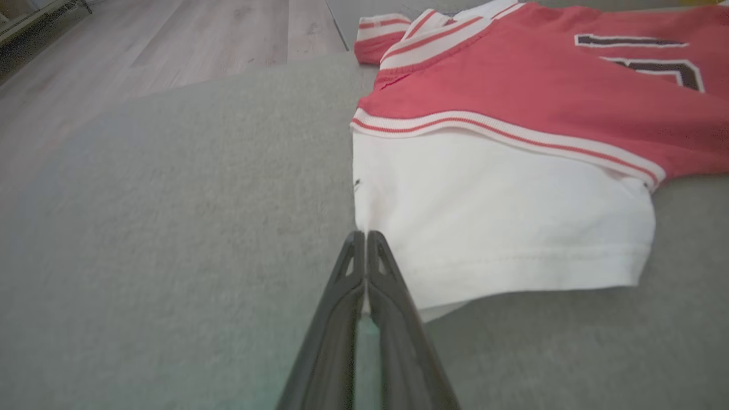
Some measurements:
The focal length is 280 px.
1. How far off is point (172, 212) from whoever took this picture?
1. 15.8cm
2. 48.6cm
3. 85.3cm
4. 27.7cm
1
2. For my depth test, please say which of point (419, 191) and point (112, 125) is the farther object.
1. point (419, 191)
2. point (112, 125)
2
3. How far is the white sleeve at (495, 228) away from point (172, 212)?
1. 9.9cm
2. 5.7cm
3. 17.1cm
3
